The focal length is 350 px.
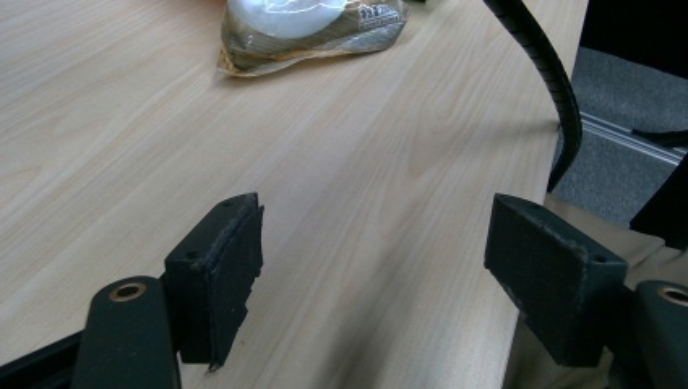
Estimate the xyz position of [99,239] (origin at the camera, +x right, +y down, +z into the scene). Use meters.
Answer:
(-0.111, 0.020, 0.159)

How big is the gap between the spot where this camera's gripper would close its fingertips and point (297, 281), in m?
0.060

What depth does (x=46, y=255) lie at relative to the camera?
0.503 feet

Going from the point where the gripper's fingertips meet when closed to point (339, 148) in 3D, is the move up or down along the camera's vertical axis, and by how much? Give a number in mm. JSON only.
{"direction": "up", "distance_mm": 34}

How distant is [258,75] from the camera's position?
225mm

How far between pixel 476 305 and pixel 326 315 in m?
0.066

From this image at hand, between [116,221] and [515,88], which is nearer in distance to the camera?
[116,221]

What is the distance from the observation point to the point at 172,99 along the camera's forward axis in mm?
213

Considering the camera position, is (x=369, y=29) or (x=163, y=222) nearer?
(x=163, y=222)

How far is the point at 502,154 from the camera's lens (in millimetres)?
207

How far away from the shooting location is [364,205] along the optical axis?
18.1 cm

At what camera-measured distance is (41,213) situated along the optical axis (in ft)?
0.538

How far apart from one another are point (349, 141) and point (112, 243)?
129 mm

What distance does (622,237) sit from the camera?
262 millimetres

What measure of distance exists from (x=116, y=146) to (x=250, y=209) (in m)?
0.142

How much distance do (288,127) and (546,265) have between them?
16.1cm

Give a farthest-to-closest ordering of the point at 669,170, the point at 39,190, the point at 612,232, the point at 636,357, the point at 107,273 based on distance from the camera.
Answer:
the point at 669,170 → the point at 612,232 → the point at 39,190 → the point at 107,273 → the point at 636,357

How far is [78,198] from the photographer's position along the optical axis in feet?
0.558

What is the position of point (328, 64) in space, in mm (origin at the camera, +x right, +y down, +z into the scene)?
(-11, -91, 244)

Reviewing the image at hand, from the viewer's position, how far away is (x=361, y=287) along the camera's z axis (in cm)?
15.6

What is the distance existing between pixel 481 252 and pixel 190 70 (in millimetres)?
208

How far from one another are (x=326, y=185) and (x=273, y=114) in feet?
0.201

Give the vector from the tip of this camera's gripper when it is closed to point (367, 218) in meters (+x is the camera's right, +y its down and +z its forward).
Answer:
(0.002, 0.004, 0.063)

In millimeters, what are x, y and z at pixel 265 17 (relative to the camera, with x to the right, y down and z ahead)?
(-49, -110, 216)

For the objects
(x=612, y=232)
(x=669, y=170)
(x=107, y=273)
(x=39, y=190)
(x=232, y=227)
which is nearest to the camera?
(x=232, y=227)

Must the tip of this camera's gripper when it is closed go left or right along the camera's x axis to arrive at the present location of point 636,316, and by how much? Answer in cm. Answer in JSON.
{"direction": "right", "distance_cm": 4.2}
